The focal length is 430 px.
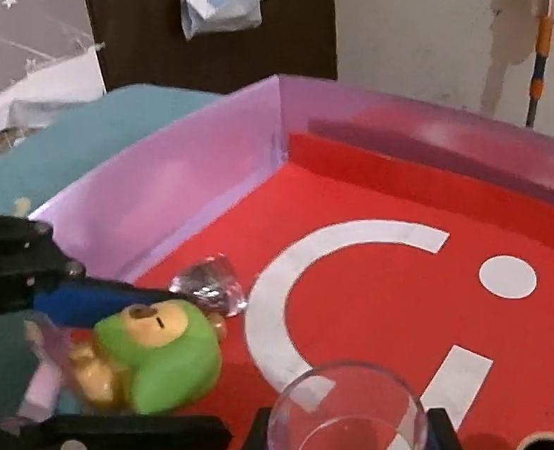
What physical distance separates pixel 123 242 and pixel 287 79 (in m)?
0.16

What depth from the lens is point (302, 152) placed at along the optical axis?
31.0 cm

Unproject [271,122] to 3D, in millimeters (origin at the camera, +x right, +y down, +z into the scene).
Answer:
(-6, -76, 314)

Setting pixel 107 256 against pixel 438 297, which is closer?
pixel 438 297

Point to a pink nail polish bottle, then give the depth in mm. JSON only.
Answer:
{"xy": [44, 386], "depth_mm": 182}

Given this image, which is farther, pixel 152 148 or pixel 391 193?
pixel 391 193

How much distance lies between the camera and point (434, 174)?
0.810ft

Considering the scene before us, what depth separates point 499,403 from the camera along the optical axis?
150mm

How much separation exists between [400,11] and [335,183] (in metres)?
1.11

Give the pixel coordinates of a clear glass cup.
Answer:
(350,446)

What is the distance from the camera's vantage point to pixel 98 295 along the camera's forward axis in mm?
140

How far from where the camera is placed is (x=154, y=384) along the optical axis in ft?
0.37

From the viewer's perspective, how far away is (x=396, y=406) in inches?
3.62

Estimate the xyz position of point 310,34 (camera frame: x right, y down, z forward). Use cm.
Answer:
(8.2, -61.0, 127.4)

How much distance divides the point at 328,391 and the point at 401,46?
132.6 cm

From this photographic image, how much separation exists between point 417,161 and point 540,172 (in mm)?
79

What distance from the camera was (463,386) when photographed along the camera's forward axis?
6.33 inches

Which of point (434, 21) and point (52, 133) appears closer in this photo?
point (52, 133)

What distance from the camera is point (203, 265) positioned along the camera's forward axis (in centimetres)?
20.7
